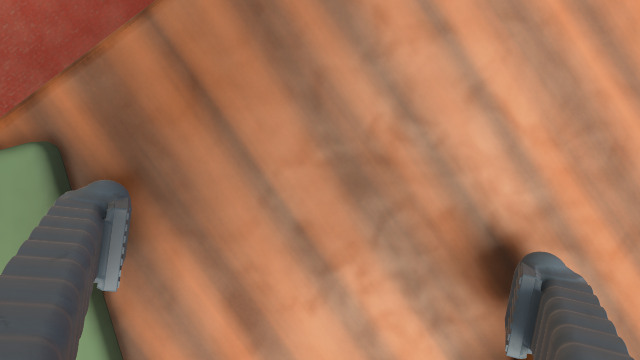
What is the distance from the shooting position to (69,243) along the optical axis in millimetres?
198

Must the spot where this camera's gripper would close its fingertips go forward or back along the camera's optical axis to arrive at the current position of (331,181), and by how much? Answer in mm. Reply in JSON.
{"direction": "forward", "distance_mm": 25}

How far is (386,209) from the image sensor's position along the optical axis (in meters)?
0.327

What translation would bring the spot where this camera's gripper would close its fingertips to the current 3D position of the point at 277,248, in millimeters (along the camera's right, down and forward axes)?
(-24, -3, 29)

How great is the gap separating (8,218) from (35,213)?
0.047 feet

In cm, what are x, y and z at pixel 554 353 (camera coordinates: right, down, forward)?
(7.5, 5.5, 18.8)

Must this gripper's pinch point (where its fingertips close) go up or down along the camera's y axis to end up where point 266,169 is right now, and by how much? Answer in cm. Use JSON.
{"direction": "up", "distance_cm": 4.7}

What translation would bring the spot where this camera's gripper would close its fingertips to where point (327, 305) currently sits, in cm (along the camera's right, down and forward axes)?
(0.4, 2.9, 3.2)

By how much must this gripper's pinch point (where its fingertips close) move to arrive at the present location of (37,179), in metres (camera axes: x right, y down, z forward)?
(-0.143, -0.042, -0.001)

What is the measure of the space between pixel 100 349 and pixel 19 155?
10.9 cm

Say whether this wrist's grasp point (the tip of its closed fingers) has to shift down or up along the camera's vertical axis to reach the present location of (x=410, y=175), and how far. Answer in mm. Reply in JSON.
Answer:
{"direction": "up", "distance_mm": 44}

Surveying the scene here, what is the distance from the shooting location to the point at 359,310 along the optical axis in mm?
333

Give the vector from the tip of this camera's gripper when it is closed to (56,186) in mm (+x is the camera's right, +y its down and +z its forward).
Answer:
(-136, -38, 5)

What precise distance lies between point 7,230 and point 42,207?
2.2 centimetres

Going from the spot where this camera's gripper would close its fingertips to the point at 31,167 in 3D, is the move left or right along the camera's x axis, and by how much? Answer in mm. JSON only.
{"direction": "left", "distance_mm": 146}

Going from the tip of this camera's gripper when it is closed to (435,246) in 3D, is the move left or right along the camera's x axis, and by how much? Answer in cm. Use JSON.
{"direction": "right", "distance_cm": 6.4}

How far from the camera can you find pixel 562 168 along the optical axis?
32.4 centimetres

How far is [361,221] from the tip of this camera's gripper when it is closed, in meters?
0.040

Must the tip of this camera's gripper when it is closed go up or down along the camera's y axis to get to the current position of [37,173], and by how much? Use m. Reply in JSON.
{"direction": "up", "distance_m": 0.045}

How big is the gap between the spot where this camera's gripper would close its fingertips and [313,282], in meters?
0.035
